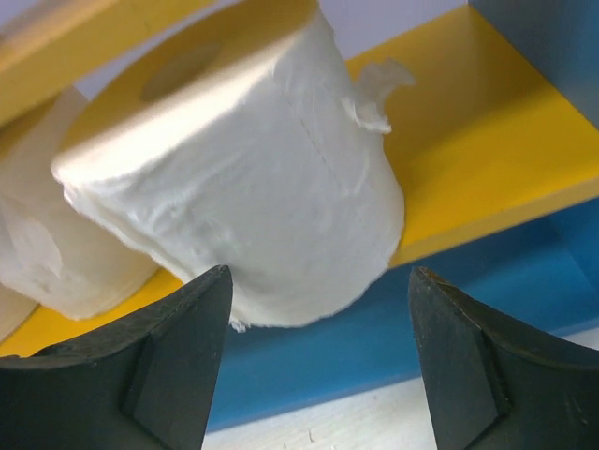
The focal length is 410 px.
Identify the one closer to the camera: pixel [340, 373] or pixel [310, 92].
Pixel [310, 92]
Need to know the nearer one: pixel [137, 263] or pixel [164, 431].
Pixel [164, 431]
How far away does pixel [275, 331] sit from the point where this was shot? (in centimetres)
35.5 cm
Which one is more distant from the lens: pixel [12, 277] or pixel [278, 71]?
Pixel [12, 277]
need distance pixel [310, 92] to pixel [12, 277]
(in centimetres)
20.0 cm
Between pixel [340, 373] and pixel [137, 263], how far is it? (in centimetres)
16.3 cm
